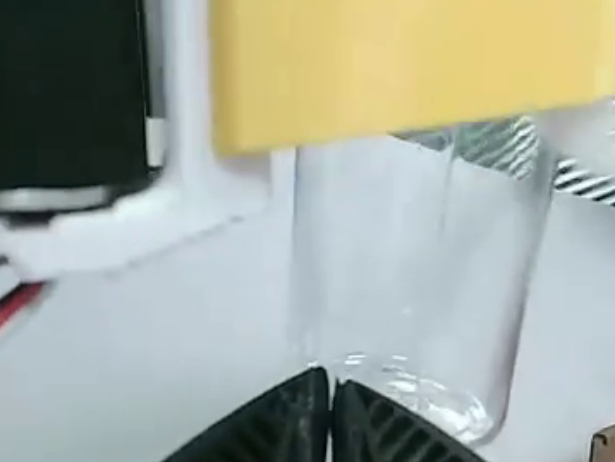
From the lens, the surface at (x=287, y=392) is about 5 in away.
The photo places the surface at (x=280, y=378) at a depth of 16 in.
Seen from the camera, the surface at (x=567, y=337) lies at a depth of 16 in.
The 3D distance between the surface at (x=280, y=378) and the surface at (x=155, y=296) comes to 5 in.
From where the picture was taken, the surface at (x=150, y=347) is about 17 in away.
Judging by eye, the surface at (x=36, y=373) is 17 in from the camera.
